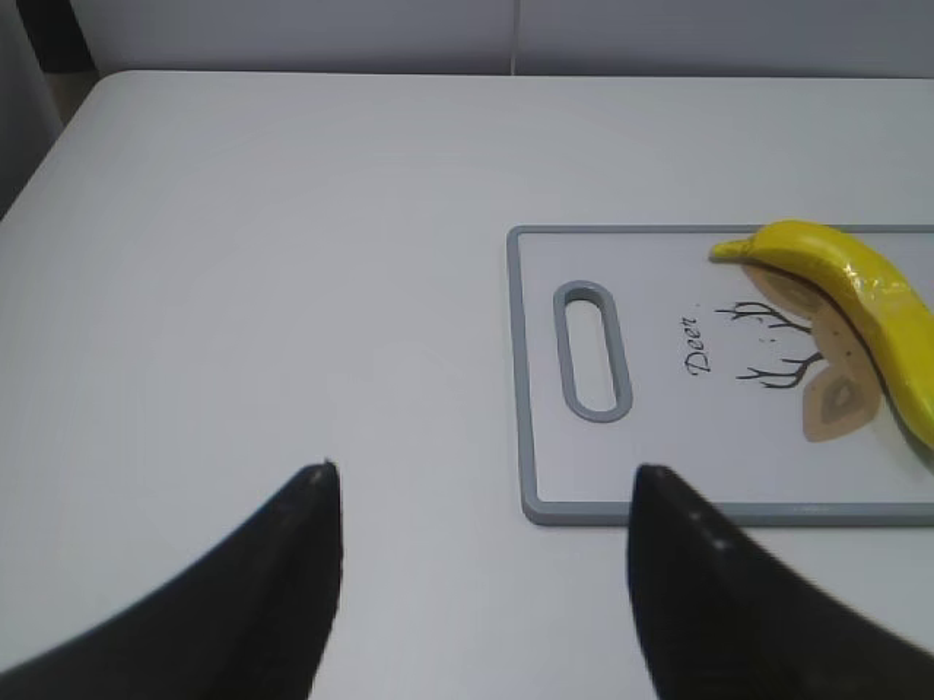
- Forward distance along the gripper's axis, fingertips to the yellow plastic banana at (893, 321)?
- 0.294 meters.
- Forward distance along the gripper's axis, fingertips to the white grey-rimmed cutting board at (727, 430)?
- 0.260 meters.
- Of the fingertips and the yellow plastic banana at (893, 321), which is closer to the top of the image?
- The yellow plastic banana at (893, 321).
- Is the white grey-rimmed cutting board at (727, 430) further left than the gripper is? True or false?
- False.
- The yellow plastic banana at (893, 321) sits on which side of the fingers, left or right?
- Right.
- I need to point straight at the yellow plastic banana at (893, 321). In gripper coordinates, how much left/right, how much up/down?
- 0.241 meters right and 0.070 meters down.
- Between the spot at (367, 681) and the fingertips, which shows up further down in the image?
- The spot at (367, 681).
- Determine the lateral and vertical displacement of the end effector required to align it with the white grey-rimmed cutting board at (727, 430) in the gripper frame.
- 0.142 meters right and 0.124 meters down.
